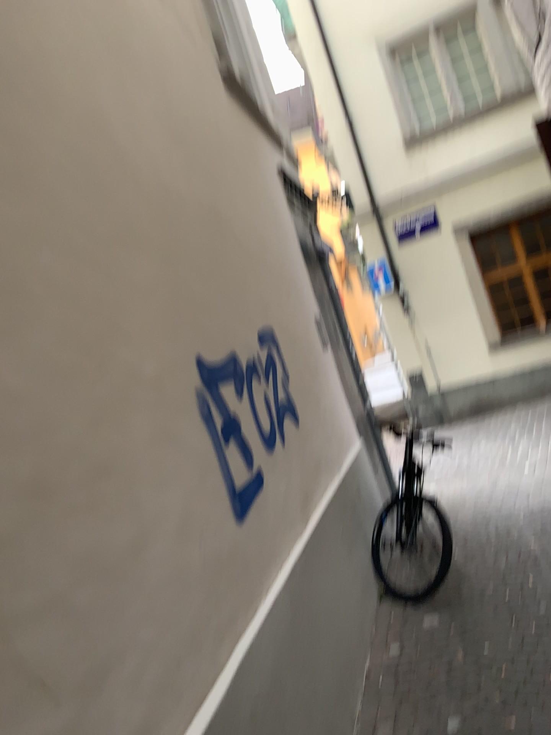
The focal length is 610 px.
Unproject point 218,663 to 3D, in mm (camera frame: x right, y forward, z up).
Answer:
(-156, 1640, -794)

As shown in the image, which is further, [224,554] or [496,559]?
[496,559]

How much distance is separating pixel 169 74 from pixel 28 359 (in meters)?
2.17

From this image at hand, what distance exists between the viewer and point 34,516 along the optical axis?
45.2 inches

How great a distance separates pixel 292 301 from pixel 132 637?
10.2ft

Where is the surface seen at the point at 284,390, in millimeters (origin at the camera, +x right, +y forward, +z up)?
(42, 3406, -139)

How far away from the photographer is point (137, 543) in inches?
57.5

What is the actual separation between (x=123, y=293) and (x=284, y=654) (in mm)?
1296

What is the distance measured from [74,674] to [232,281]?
214cm

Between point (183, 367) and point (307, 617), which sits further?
point (307, 617)

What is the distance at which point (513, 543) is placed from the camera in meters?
4.24

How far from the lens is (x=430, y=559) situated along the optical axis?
4.19 m

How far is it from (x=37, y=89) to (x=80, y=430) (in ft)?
3.10

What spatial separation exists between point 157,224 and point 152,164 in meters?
0.28

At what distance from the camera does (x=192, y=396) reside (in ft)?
6.80

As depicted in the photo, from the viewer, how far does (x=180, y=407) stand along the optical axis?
6.40 ft

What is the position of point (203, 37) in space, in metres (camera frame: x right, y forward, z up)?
(-0.49, 4.13, 2.20)

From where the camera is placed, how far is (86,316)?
155 cm

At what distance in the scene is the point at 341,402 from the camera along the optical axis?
192 inches

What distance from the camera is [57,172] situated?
5.32 ft

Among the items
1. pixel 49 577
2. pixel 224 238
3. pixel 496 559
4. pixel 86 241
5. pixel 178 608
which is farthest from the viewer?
pixel 496 559

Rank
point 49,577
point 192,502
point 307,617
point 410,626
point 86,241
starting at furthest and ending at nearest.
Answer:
point 410,626, point 307,617, point 192,502, point 86,241, point 49,577

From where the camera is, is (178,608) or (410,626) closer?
(178,608)
